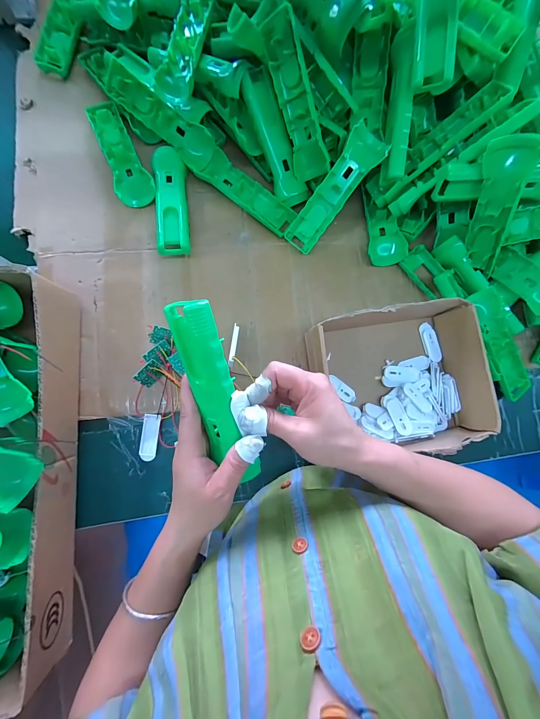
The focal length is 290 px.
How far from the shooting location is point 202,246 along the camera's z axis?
41.8 cm

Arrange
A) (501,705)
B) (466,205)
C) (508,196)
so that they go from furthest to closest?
1. (466,205)
2. (508,196)
3. (501,705)

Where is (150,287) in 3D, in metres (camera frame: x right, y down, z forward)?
(-0.163, -0.098, 0.398)

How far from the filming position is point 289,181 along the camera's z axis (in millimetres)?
415

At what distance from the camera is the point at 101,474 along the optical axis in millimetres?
372

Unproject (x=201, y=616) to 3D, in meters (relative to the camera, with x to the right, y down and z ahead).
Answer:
(-0.050, 0.188, 0.213)

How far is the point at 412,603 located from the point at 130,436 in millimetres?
336

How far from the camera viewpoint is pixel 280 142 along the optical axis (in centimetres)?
39.8

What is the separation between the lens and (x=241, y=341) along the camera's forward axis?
398mm

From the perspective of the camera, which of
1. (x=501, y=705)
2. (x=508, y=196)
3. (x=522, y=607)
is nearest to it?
(x=501, y=705)

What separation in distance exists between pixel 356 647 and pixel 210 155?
536 mm

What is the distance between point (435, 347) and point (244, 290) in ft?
0.934

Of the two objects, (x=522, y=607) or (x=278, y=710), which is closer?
(x=278, y=710)

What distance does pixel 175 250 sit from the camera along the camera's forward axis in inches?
15.00

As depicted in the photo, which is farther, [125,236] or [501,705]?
[125,236]

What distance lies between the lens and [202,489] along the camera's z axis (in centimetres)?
23.3

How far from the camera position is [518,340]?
44.5 centimetres

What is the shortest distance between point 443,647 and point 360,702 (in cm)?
5.1

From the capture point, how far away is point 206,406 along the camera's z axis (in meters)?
0.245

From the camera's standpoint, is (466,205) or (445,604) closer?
(445,604)

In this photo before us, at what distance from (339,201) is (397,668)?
445 millimetres

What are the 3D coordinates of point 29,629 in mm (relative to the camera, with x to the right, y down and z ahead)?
(-220, 247, 267)

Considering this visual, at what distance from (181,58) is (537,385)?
68.3 centimetres
